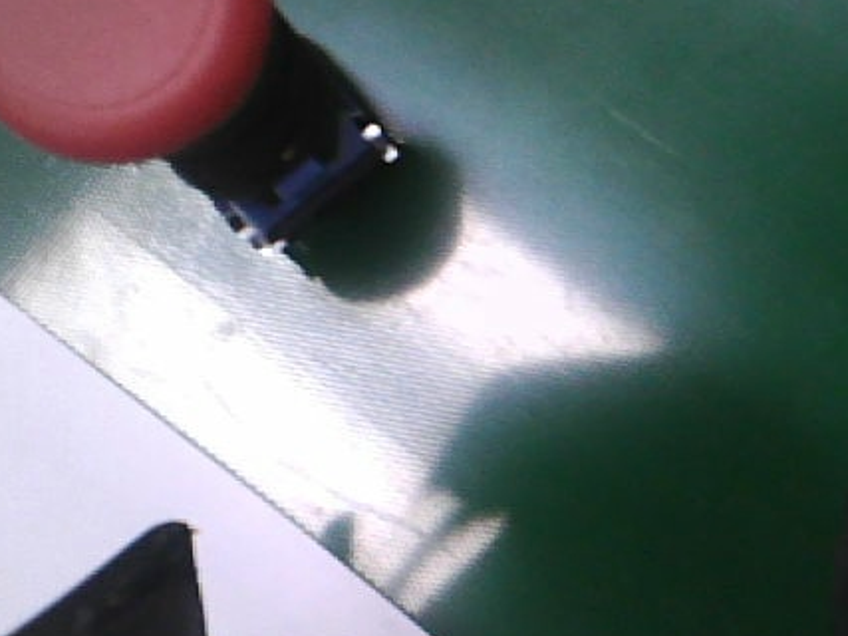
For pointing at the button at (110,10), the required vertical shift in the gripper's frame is up.
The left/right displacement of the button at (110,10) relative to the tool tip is 0.04 m to the left.
